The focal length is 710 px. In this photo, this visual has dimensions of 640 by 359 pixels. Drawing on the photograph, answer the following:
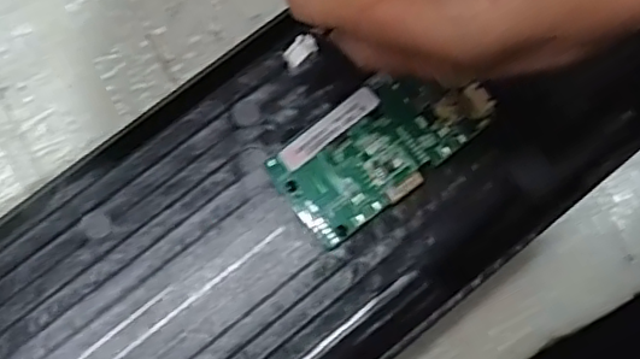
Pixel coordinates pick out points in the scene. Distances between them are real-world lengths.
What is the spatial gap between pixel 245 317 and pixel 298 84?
10.2 centimetres

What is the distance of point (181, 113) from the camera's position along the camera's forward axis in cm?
31.4

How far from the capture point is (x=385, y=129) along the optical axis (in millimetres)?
306

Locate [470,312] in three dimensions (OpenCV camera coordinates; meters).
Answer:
(0.064, 0.056, 0.300)

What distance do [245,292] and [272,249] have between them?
2.1 centimetres

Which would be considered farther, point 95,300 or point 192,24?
point 192,24

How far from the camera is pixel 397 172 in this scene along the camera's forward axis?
0.995 feet

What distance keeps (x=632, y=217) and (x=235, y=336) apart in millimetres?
177

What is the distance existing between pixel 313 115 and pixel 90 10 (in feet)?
0.373

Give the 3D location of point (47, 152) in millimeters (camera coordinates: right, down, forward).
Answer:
(-119, -12, 312)

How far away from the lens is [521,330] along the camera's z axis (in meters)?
0.299

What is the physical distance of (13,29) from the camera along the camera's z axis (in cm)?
32.3

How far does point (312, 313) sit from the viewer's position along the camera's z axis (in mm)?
294

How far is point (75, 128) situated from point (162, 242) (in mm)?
66

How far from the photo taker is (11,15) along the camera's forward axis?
32.5 centimetres

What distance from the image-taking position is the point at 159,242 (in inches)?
11.83

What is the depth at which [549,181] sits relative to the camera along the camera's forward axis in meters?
0.305

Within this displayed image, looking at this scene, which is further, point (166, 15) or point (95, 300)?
point (166, 15)

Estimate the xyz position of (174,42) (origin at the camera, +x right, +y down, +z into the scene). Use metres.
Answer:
(-0.066, -0.062, 0.324)

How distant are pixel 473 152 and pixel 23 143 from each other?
19.6 centimetres
